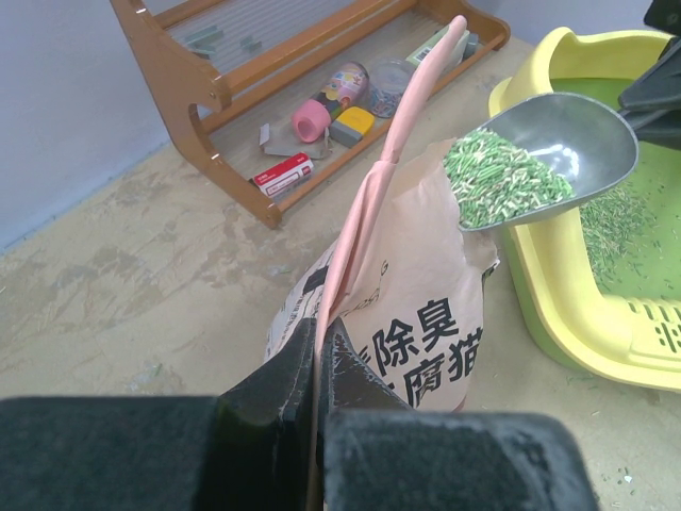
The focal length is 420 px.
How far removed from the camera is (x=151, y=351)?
389 mm

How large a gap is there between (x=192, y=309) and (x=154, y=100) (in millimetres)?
240

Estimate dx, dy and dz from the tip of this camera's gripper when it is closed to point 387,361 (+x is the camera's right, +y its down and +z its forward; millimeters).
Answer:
(27, 22, 42)

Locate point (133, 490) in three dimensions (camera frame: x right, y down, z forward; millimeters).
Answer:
(-16, 17, 30)

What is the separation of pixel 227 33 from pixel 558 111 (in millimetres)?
307

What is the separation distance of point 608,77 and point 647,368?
349 millimetres

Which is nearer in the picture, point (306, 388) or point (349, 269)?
point (306, 388)

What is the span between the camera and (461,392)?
0.749 feet

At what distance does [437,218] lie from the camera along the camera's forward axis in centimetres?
18.6

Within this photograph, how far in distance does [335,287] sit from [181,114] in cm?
38.5

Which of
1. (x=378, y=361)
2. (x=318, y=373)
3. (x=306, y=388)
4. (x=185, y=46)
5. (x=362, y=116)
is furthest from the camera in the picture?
(x=362, y=116)

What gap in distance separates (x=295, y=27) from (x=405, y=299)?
1.137ft

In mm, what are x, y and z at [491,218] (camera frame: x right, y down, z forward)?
(78, -22, 223)

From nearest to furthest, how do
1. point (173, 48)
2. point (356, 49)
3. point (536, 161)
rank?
point (536, 161) → point (173, 48) → point (356, 49)

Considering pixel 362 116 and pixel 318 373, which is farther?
pixel 362 116

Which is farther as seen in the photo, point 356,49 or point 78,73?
point 356,49

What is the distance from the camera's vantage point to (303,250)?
1.478ft

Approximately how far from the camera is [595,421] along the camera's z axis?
0.362 metres

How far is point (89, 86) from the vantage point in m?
0.442

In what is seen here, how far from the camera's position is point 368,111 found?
0.555 meters

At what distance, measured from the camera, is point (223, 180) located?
469 mm

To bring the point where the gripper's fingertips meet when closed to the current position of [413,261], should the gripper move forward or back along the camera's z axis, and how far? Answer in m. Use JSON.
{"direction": "forward", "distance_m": 0.036}

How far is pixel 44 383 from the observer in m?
0.371

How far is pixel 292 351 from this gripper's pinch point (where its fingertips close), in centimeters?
3.8

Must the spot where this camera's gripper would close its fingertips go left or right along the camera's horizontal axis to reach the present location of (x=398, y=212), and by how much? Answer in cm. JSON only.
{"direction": "right", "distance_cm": 3.0}

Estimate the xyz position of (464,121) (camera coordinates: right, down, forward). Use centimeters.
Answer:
(16.2, -18.8, 56.5)

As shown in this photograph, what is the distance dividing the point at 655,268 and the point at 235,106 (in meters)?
0.532
